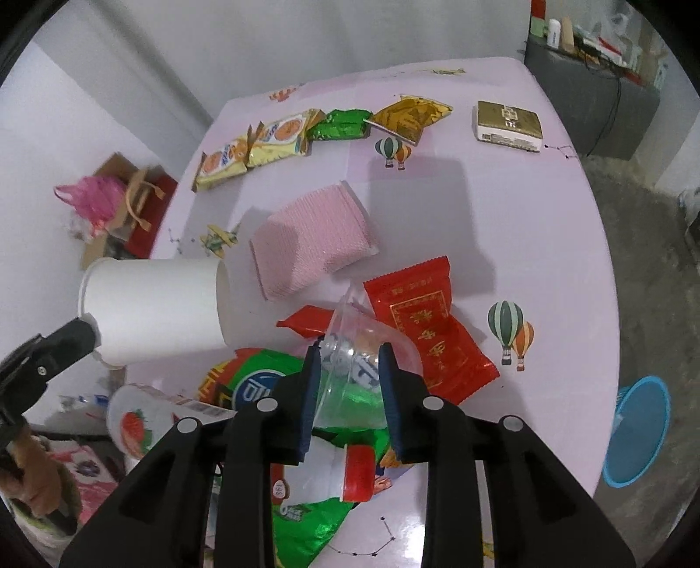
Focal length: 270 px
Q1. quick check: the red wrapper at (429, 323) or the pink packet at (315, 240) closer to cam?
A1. red wrapper

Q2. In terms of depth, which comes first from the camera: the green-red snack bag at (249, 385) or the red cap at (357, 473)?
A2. red cap

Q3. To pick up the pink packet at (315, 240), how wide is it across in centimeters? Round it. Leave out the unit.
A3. 11

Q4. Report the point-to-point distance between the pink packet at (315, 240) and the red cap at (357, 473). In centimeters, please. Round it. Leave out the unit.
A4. 18

